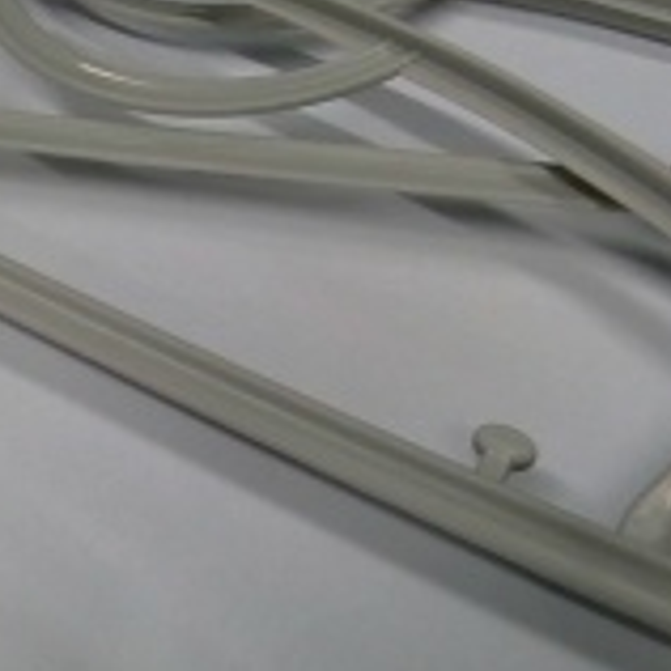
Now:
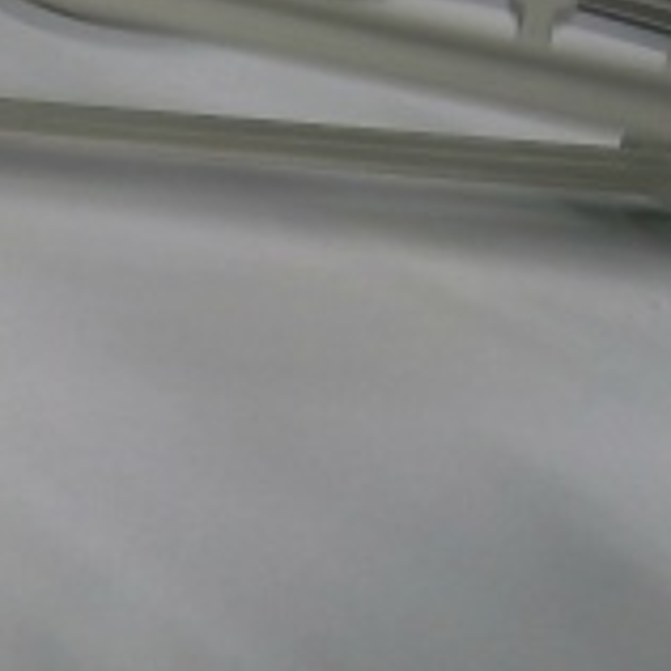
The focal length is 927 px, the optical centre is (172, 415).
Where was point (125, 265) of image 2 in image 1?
[201, 278]
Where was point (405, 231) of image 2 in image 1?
[469, 249]
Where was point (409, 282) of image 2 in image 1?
[474, 297]
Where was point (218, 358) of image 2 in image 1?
[293, 368]
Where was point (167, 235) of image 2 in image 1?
[241, 250]
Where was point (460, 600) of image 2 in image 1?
[528, 599]
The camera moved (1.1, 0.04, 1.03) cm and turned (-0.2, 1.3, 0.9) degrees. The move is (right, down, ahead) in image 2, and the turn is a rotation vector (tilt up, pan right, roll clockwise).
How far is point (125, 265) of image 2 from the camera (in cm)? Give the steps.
In image 1: (201, 278)
Lens distortion: small
Corrected for the turn = (201, 278) rotated by (0.2, -1.3, -0.9) degrees = (178, 274)
Parallax in x = 178 − 125 = 53 px
Pixels from centre = 178 − 172 = 6 px
Depth = (focal length × move right − pixels from centre × move ahead) / parallax = (927 × 1.1 − 6 × 1.03) / 53 = (1019.7 − 6.18) / 53 = 1013.52 / 53 = 19.1 cm
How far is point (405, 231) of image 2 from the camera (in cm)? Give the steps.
In image 1: (469, 249)
Lens distortion: small
Corrected for the turn = (469, 249) rotated by (0.2, -1.3, -0.9) degrees = (444, 242)
Parallax in x = 444 − 405 = 39 px
Pixels from centre = 444 − 172 = 272 px
Depth = (focal length × move right − pixels from centre × move ahead) / parallax = (927 × 1.1 − 272 × 1.03) / 39 = (1019.7 − 280.16) / 39 = 739.54 / 39 = 19.0 cm
